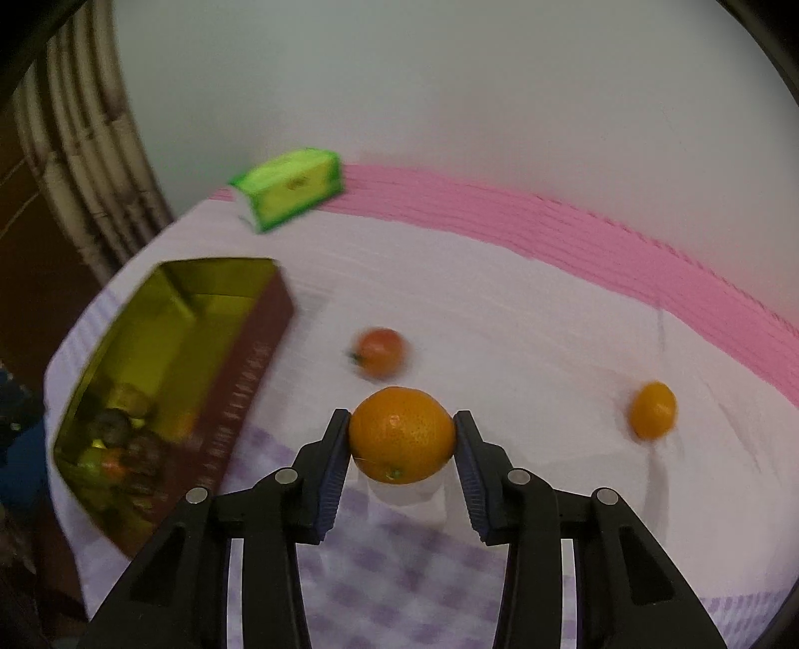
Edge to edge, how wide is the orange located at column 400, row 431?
0.037m
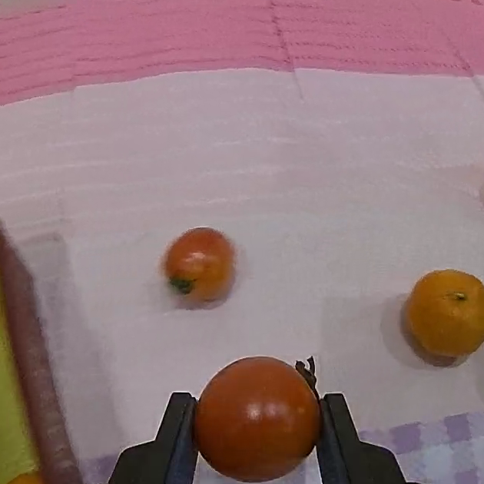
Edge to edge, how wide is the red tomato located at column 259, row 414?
0.032m
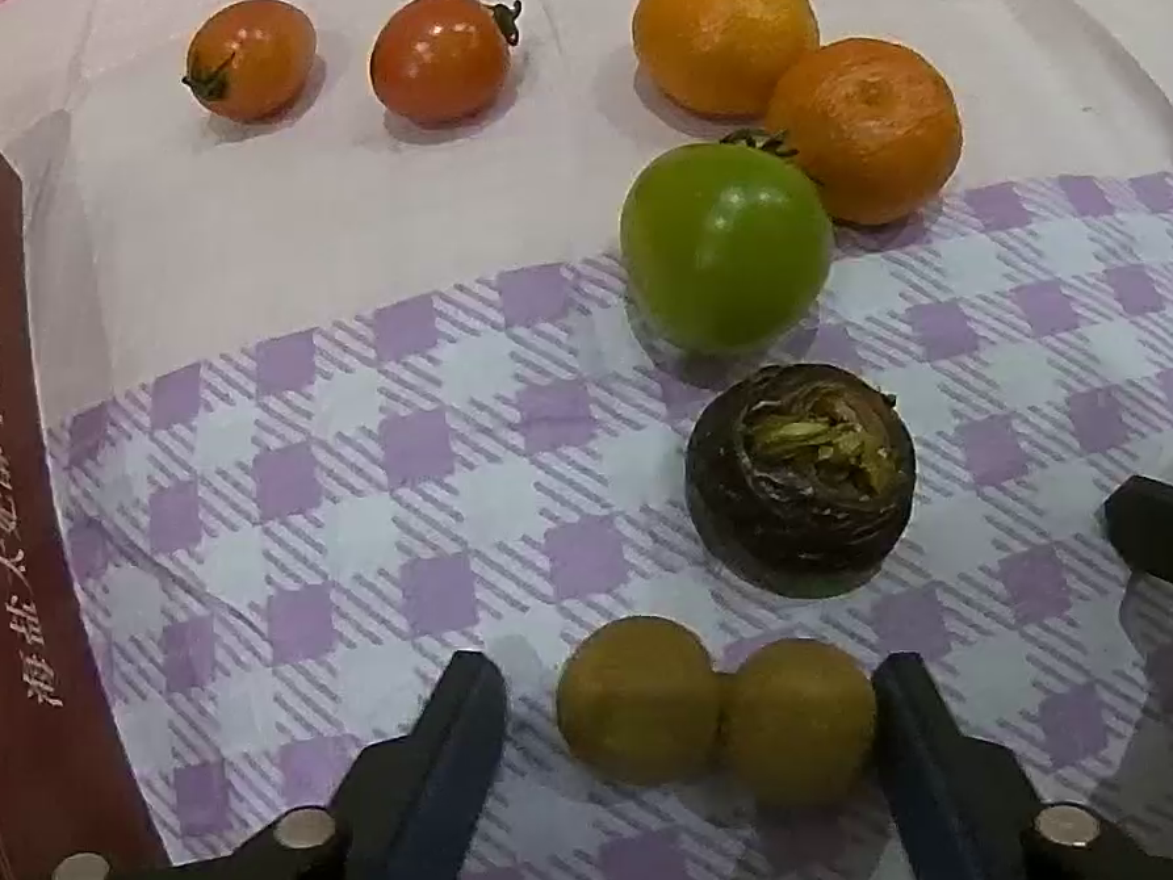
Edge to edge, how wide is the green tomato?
0.034m
